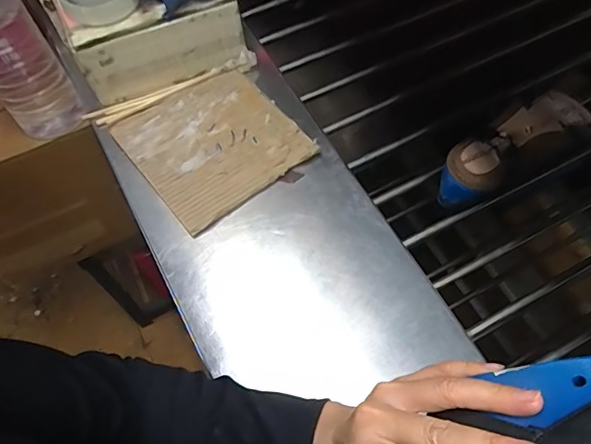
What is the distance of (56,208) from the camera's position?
83.8cm

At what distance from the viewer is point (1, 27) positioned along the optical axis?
62.1cm

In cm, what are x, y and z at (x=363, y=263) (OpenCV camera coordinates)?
(7.3, 4.6, 50.2)

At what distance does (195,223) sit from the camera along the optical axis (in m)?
0.535

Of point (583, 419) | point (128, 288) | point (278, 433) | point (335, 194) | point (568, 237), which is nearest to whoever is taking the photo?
point (583, 419)

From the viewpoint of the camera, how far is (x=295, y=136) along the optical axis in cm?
58.5

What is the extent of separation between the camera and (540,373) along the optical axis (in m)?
0.238

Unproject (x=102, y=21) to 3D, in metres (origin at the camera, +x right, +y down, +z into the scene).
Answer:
(-0.205, -0.213, 0.573)

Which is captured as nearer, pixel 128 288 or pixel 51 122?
pixel 51 122

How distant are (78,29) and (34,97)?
0.152m

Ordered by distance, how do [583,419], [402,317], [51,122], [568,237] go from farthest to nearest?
1. [568,237]
2. [51,122]
3. [402,317]
4. [583,419]

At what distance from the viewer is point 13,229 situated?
0.829 meters

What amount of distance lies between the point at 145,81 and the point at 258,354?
0.368 meters

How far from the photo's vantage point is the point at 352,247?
512 mm

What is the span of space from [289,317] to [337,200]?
0.145m

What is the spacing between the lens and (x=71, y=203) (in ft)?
2.771

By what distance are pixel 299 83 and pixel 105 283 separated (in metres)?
0.785

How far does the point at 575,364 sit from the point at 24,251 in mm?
887

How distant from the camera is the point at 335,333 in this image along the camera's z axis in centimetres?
46.2

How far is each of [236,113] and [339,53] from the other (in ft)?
0.773

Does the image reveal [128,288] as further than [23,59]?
Yes

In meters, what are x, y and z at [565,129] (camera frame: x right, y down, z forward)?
(0.328, -0.110, 0.572)
